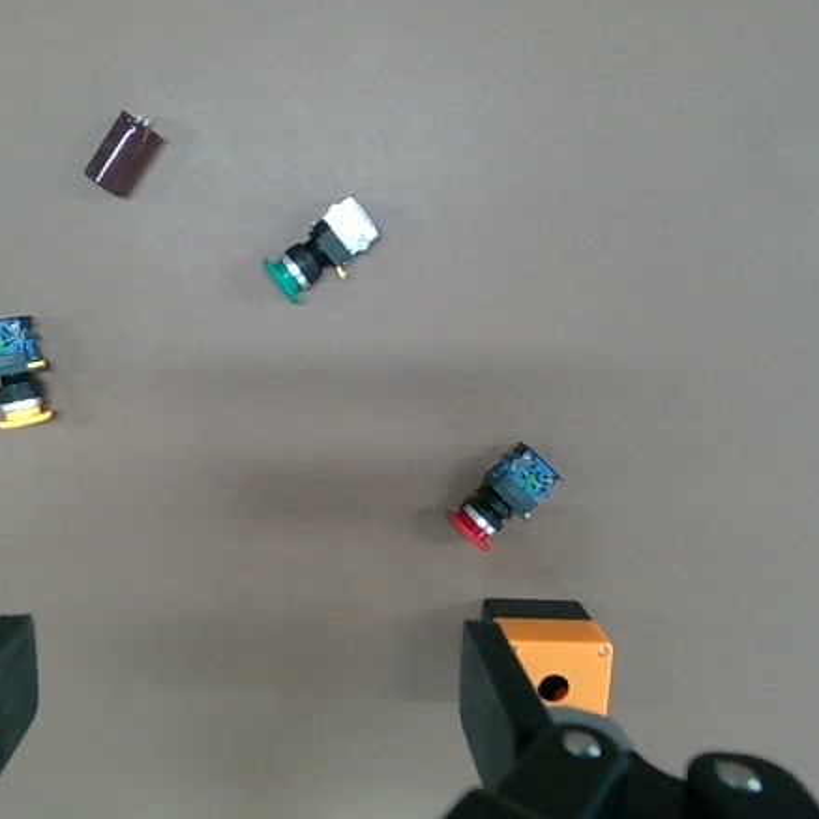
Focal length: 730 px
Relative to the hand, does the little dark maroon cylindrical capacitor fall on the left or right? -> left
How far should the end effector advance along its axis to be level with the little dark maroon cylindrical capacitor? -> 0.349 m
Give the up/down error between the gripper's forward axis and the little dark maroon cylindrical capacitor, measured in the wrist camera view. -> up: 0.159 m
